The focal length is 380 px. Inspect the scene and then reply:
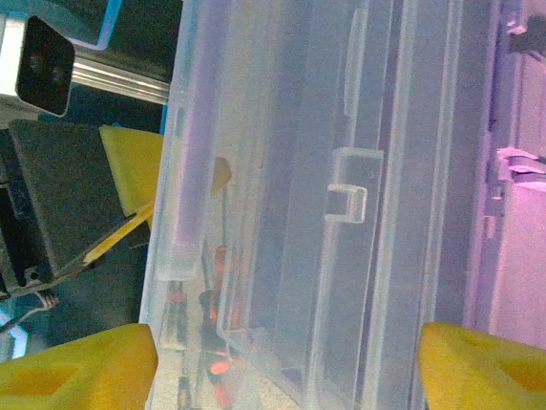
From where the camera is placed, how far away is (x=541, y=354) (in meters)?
0.071

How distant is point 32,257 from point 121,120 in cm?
76.9

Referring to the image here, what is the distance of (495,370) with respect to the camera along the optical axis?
2.57 inches

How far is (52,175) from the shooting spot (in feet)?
0.449

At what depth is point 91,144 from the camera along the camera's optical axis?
140mm

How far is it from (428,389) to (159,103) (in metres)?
0.900

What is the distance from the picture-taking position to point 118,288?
81.2 cm

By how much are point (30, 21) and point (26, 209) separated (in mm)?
95

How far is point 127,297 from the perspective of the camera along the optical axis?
81.9cm

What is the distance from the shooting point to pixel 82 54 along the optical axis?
0.773 meters

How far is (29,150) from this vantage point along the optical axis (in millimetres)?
136

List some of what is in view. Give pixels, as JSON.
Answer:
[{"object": "lid", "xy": [354, 113]}]

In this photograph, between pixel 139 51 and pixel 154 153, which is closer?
pixel 154 153

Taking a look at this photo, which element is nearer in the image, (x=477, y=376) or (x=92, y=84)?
(x=477, y=376)

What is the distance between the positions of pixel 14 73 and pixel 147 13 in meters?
0.533

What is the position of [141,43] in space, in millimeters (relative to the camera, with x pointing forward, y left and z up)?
(719, 253, 311)

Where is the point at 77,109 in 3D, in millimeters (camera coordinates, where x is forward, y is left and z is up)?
(799, 417, 204)

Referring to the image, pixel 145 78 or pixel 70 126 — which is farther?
pixel 145 78
